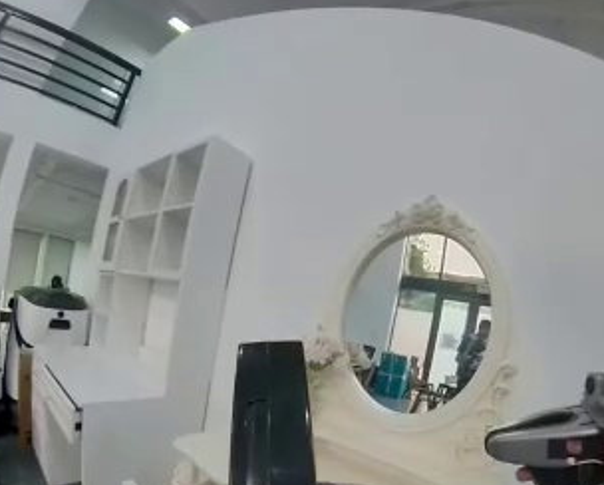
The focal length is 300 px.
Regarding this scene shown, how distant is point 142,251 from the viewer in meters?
1.670

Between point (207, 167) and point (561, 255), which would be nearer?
point (561, 255)

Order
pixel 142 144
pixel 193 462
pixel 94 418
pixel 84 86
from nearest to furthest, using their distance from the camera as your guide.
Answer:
pixel 193 462 < pixel 94 418 < pixel 142 144 < pixel 84 86

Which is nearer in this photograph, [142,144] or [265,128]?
[265,128]

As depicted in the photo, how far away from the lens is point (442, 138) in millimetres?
1006

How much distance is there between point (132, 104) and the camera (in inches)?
124.12

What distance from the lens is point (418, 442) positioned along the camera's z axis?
71.1cm

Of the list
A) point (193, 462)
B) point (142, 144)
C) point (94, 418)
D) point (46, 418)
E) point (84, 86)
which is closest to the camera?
point (193, 462)

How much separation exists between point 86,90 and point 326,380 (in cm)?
384.2

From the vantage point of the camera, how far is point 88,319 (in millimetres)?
1948

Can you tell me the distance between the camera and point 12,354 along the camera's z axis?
1.554 meters

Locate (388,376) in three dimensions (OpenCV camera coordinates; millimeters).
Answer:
(280, 410, 862)

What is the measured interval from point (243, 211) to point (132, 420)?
1050 mm

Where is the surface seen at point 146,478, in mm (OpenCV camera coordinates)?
(-680, 959, 914)

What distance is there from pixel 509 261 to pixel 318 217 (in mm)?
677

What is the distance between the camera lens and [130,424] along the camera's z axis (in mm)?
909

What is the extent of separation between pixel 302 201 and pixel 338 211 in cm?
18.2

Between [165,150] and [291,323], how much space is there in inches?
69.83

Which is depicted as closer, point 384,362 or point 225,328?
point 384,362

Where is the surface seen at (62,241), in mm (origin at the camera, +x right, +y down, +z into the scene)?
(-4228, -273, 4622)

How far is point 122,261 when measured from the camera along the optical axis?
5.227ft

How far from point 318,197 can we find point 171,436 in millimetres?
1199

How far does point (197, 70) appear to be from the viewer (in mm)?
2313
